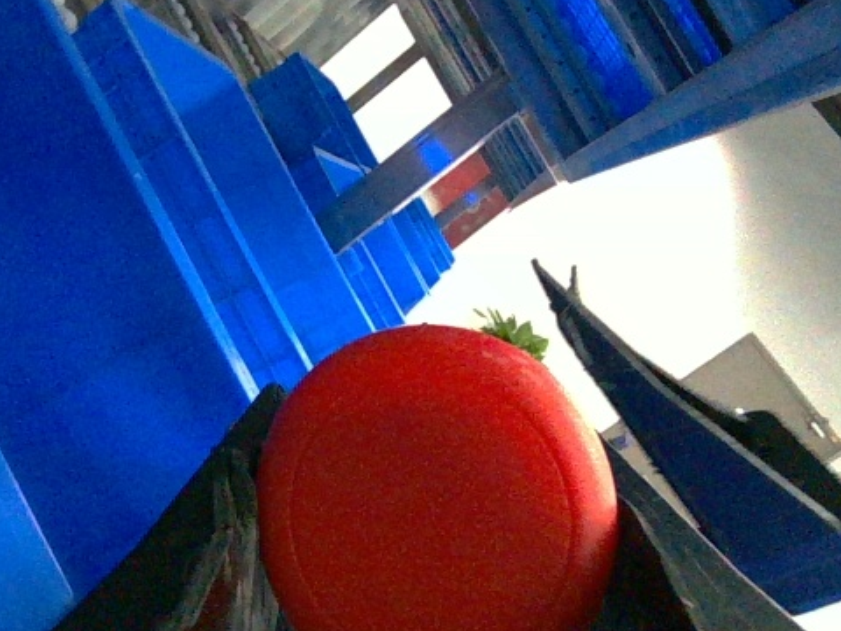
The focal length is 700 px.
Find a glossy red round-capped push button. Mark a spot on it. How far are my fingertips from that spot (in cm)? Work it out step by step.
Where the fingertips would meet: at (404, 403), depth ≈ 10.2 cm
Glossy red round-capped push button: at (435, 500), depth ≈ 7.2 cm
Ahead = object depth − fingertip depth = 7.2 − 10.2 = -3.0 cm
Right of the fingertips ≈ 0.1 cm
Down from the fingertips ≈ 0.4 cm
Distance = √(ahead² + right² + down²) = √((-3.0)² + 0.1² + 0.4²) = 3.0 cm
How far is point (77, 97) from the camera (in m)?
0.402
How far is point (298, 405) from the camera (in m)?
0.076
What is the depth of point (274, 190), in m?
0.871
